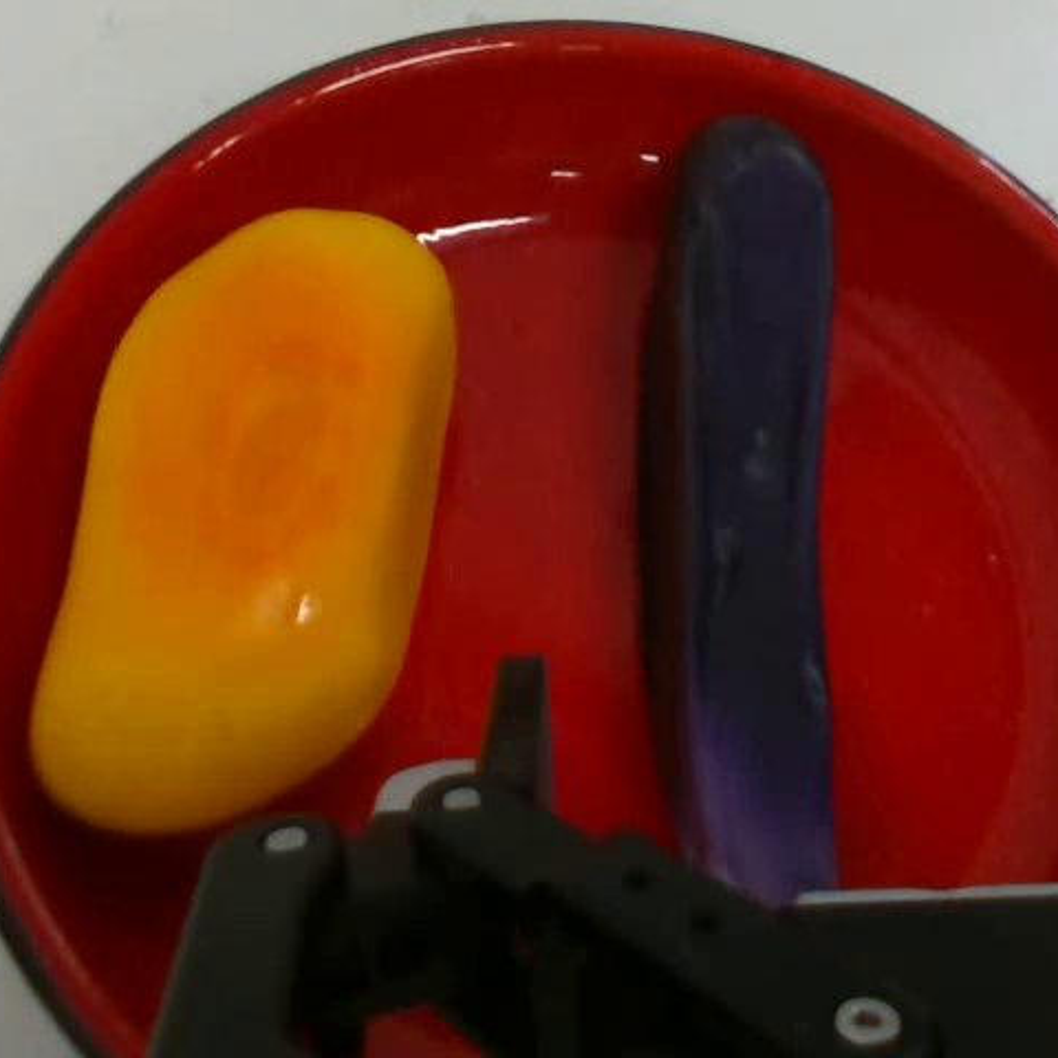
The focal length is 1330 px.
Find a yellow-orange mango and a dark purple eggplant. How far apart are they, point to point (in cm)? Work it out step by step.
Yellow-orange mango: at (228, 644), depth ≈ 22.0 cm
Dark purple eggplant: at (741, 318), depth ≈ 26.6 cm
Difference in the image plane ≈ 10.8 cm
Depth difference = 26.6 - 22.0 = 4.6 cm
Straight-line distance = √(difference in the image plane² + depth difference²) = √(10.8² + 4.6²) = 11.7 cm
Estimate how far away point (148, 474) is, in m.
0.232
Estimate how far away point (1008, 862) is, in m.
0.258
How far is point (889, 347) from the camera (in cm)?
30.8
